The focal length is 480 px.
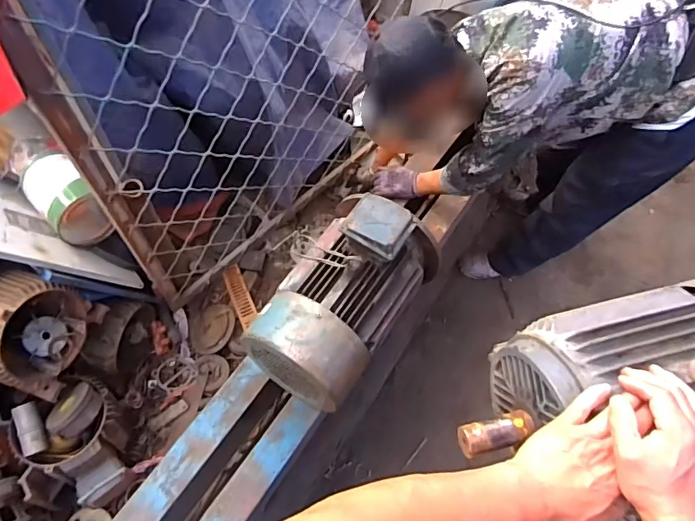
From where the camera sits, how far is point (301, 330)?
0.94 metres

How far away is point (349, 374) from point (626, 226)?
4.799ft

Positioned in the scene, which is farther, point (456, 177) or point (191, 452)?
point (456, 177)

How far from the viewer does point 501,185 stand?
2082mm

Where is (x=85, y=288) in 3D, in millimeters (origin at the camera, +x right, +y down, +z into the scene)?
(-665, 71, 1204)

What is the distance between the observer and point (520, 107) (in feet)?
3.36

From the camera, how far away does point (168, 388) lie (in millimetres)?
1459

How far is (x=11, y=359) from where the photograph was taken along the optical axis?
1.12 meters

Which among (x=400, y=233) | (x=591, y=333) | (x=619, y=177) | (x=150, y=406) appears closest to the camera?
(x=591, y=333)

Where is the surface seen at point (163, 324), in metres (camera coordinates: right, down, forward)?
(-0.582, 0.203, 1.512)

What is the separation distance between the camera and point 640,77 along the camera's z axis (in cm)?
103.8

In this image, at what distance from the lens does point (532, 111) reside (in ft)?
3.41

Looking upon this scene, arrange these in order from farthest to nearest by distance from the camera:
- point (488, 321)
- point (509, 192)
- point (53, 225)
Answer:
point (509, 192), point (488, 321), point (53, 225)

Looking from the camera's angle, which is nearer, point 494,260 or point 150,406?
point 150,406

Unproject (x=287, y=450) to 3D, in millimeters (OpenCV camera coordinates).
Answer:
(-135, 421, 1073)

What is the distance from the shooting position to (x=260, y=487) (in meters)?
1.02

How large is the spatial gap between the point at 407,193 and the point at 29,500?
124.6cm

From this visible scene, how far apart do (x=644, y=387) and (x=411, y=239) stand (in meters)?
0.64

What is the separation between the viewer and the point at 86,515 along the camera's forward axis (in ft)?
4.08

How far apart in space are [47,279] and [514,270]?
145.8 centimetres

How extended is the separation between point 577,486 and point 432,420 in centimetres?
113.9

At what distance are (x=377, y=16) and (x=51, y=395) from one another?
1266 mm

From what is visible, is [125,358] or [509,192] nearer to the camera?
[125,358]
